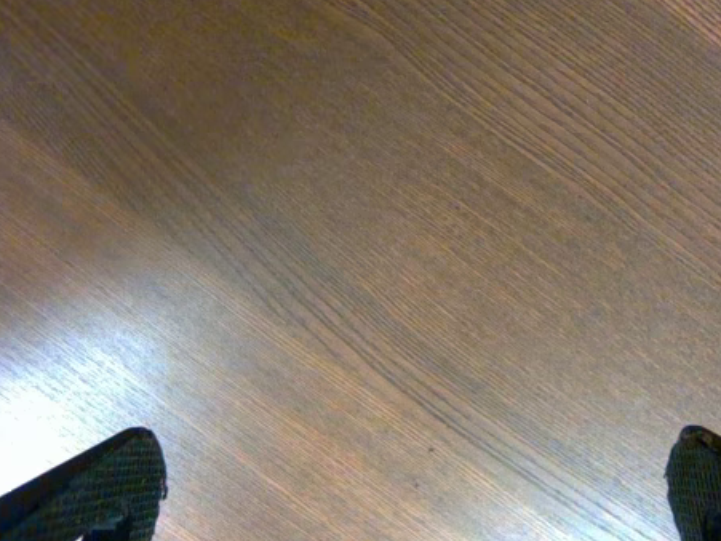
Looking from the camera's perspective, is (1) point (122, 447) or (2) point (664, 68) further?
(2) point (664, 68)

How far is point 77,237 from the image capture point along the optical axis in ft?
1.183

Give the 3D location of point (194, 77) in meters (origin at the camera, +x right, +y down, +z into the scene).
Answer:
(-0.099, -0.116, 0.326)

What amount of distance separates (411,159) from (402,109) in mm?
29

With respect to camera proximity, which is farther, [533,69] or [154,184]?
[154,184]

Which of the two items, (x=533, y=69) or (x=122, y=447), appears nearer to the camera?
(x=122, y=447)

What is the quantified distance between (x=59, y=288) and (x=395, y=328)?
0.745ft

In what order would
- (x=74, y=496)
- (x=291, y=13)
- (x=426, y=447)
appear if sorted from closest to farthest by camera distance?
(x=74, y=496) < (x=291, y=13) < (x=426, y=447)

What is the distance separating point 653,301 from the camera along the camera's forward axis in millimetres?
283

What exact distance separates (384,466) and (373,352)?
0.251ft

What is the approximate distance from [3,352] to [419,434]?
29.2 centimetres

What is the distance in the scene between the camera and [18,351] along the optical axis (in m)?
0.385

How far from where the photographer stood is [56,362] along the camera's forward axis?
0.379 metres

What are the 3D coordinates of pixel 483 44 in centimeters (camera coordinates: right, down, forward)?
(6.9, -12.7, 28.4)

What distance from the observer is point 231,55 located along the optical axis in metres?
0.318

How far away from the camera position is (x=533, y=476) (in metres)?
0.315

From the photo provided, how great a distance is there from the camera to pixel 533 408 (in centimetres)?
30.9

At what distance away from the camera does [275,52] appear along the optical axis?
312 mm

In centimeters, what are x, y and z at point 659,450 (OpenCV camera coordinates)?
(18.1, 11.0, 29.5)

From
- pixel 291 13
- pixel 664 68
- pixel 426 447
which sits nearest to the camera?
pixel 664 68

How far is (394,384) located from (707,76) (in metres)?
0.252

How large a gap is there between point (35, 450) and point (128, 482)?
1.219 ft

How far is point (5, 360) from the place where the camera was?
388 mm
